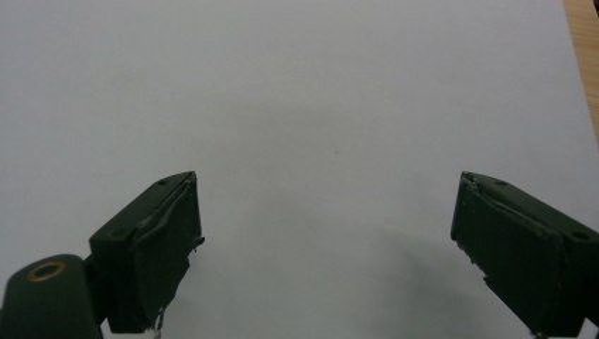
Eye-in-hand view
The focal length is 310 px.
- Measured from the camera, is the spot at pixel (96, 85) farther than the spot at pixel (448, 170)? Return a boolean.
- True
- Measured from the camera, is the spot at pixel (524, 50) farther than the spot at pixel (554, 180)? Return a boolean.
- True
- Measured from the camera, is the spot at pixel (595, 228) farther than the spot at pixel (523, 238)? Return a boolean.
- True
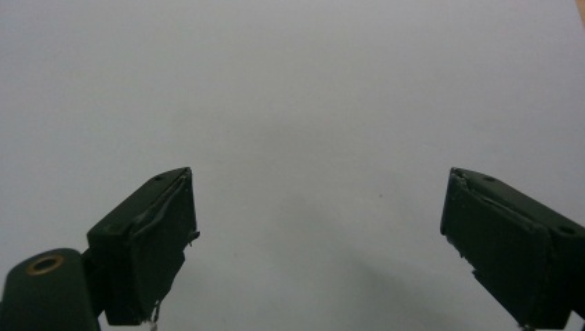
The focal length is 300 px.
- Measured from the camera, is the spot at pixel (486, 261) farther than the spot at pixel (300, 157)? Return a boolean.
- False
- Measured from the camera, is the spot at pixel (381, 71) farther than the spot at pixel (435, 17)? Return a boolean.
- False
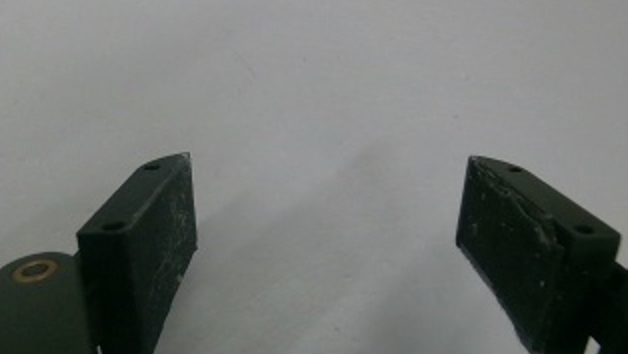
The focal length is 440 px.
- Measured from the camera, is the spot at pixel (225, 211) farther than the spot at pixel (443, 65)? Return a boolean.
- False
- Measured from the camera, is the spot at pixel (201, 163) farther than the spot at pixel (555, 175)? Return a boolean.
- False
